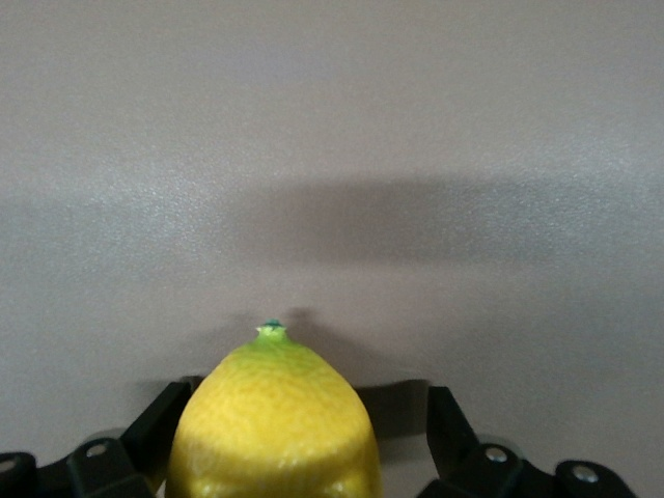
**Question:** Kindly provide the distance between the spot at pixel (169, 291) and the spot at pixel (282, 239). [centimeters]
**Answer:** 4 centimeters

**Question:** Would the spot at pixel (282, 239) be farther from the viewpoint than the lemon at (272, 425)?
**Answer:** yes

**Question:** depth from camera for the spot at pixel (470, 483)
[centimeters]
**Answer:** 9 centimeters

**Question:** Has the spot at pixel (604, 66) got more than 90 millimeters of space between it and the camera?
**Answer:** yes

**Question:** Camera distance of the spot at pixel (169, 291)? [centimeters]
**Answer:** 14 centimeters

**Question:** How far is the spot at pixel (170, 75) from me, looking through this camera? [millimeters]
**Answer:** 137 millimeters

